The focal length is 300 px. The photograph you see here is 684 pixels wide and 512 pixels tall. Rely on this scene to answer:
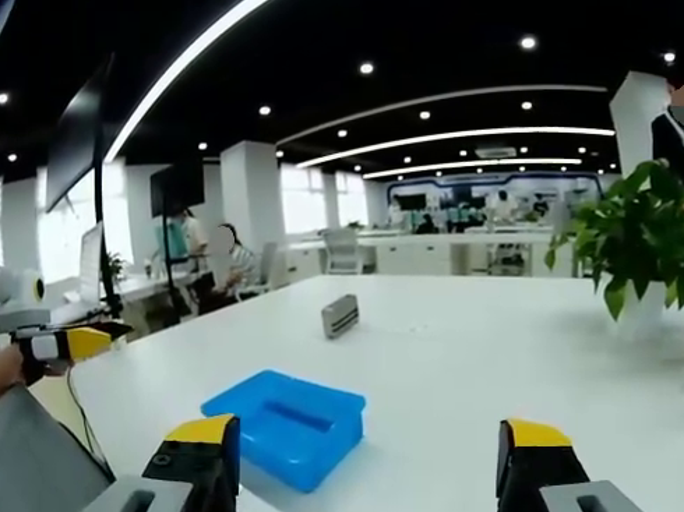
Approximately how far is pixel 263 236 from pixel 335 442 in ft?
13.913

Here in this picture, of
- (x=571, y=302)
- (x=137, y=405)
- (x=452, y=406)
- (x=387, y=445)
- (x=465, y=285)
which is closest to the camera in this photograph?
(x=387, y=445)

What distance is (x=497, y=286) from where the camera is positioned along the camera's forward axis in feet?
2.817

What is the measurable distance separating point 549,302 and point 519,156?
4.974m

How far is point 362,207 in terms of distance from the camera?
5.706 metres

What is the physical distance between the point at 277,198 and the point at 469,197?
11.257ft

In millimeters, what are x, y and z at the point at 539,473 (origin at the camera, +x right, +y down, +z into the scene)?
(76, 84, 71)

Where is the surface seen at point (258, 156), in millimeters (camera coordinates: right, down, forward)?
(-1264, -1503, 4160)

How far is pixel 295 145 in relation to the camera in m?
5.188

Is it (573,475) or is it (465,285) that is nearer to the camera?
(573,475)

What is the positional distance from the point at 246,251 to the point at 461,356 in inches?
84.85

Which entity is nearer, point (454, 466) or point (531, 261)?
point (454, 466)

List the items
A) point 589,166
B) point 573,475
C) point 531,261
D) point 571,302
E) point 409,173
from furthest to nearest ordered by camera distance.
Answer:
point 409,173, point 589,166, point 531,261, point 571,302, point 573,475

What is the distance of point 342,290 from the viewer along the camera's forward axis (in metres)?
1.071

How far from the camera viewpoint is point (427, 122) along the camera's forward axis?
4.395 m

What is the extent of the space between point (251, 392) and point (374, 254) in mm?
2947

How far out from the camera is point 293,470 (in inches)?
8.16

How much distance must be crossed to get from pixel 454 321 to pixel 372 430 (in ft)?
1.300

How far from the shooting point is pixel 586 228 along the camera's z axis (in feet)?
1.315

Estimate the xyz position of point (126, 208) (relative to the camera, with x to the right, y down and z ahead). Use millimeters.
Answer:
(-3223, -771, 3498)

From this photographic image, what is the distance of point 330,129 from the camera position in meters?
4.628

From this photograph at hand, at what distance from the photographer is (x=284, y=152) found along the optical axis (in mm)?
5365

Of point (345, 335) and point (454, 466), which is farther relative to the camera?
point (345, 335)
